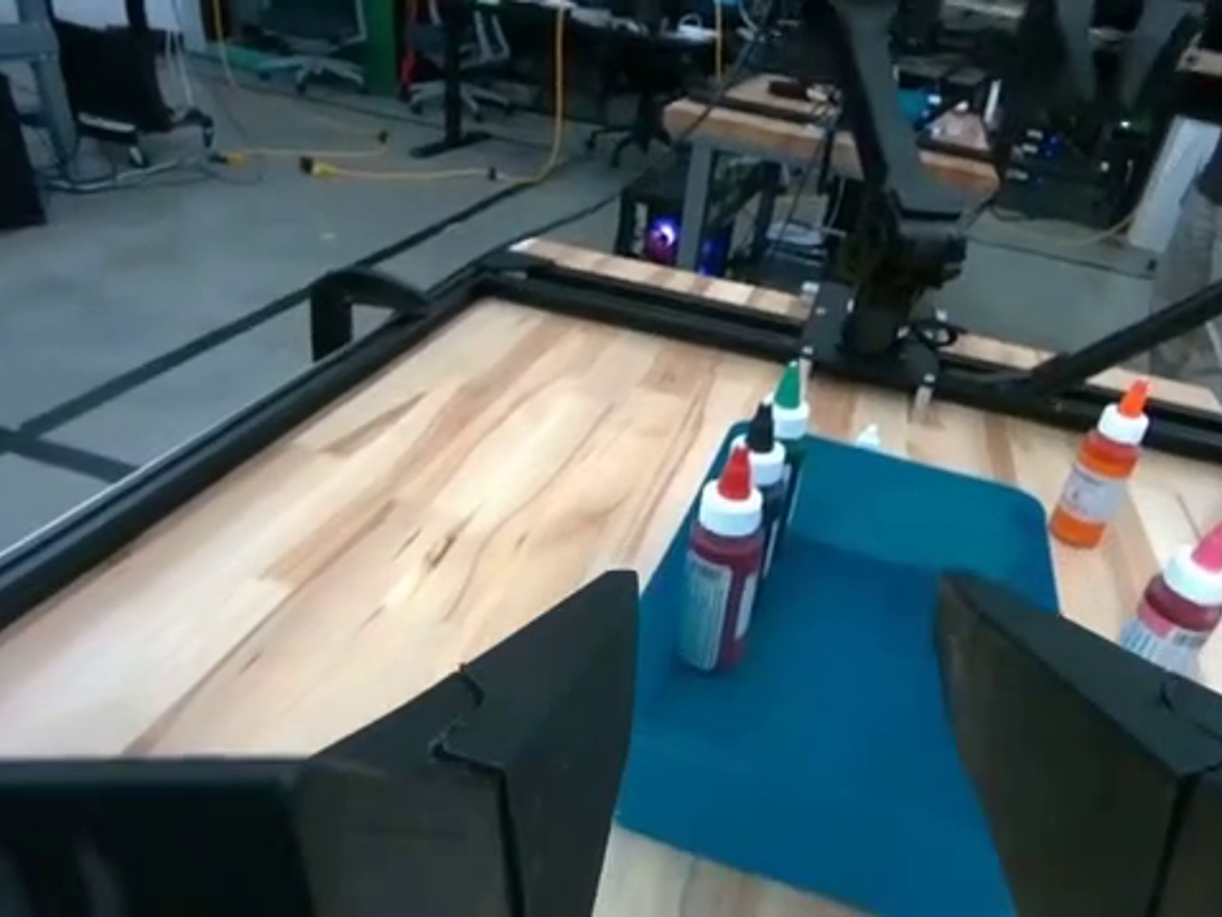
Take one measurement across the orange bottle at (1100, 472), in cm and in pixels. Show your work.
Actual size ≈ 11.7 cm
Endpoints: (1071, 543), (1140, 381)
Apparent size = √((1140 - 1071)² + (543 - 381)²) = 176 px
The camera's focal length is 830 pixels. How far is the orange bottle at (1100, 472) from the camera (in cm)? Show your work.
Depth = focal length · actual size / apparent size = 830 · 11.7 / 176 = 55.2 cm
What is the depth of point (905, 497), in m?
0.50
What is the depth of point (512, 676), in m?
0.07
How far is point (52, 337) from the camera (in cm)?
220.2
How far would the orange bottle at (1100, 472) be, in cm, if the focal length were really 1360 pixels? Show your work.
Depth = focal length · actual size / apparent size = 1360 · 11.7 / 176 = 90.4 cm
